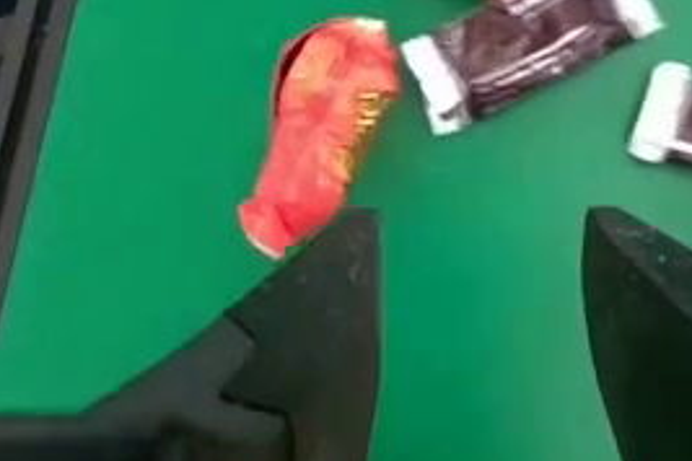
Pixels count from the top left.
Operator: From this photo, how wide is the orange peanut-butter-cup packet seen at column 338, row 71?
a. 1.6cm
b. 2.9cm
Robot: b. 2.9cm
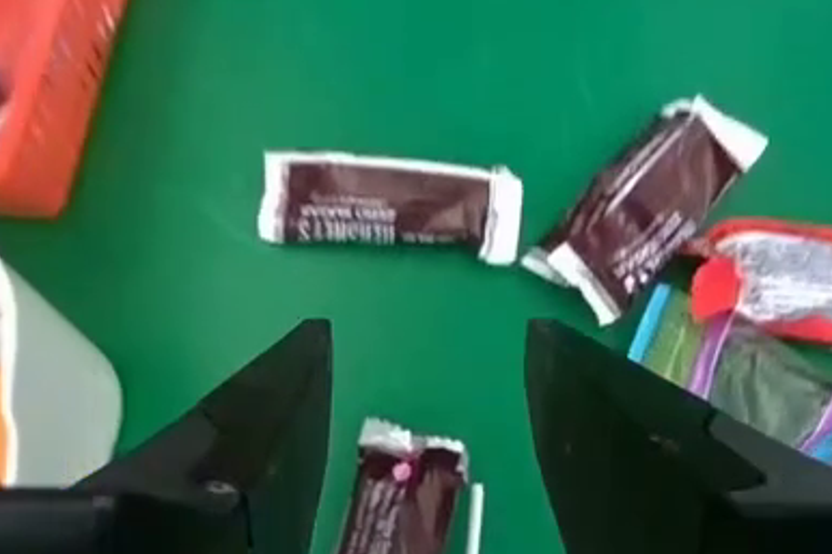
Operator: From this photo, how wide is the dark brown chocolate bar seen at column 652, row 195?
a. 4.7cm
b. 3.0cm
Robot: b. 3.0cm
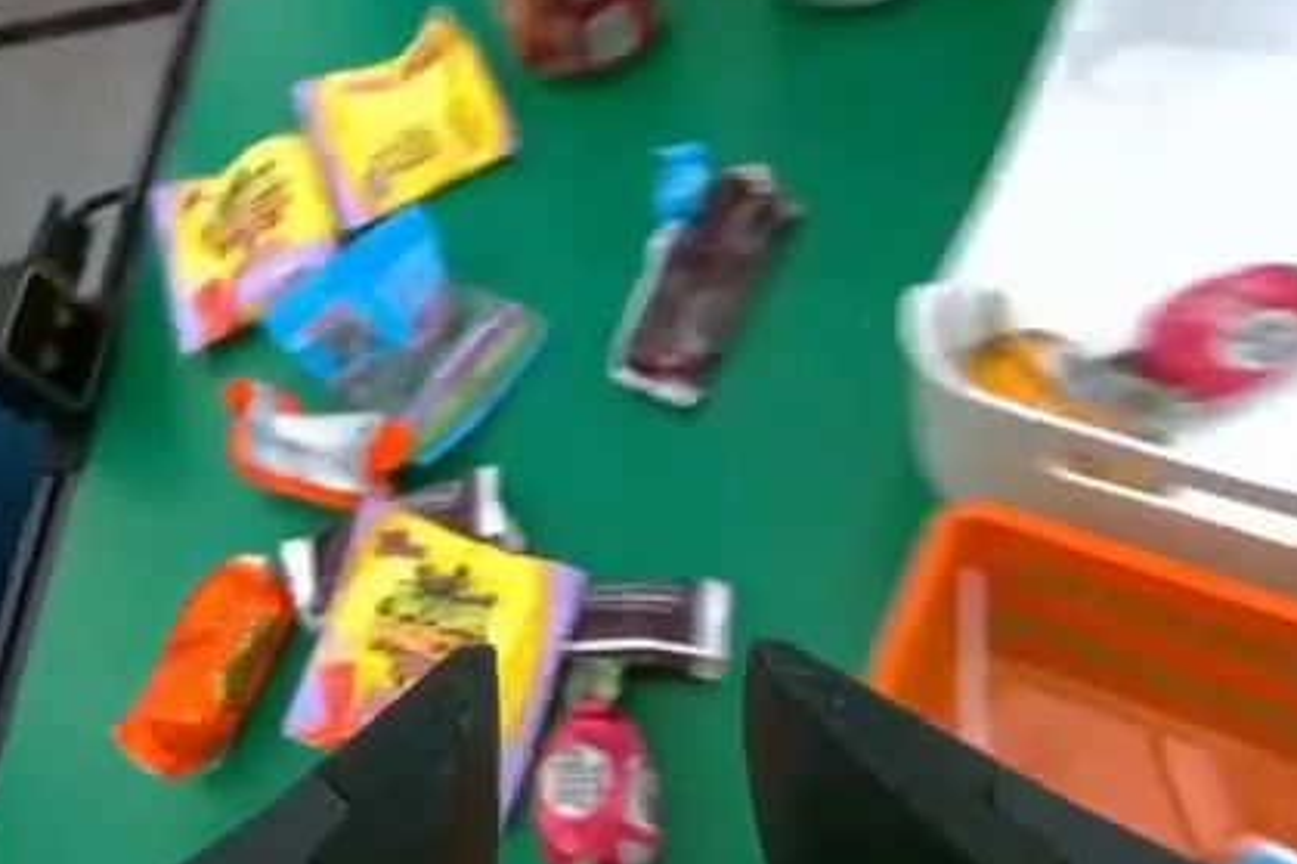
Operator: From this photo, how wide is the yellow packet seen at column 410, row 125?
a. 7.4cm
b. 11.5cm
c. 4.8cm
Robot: a. 7.4cm
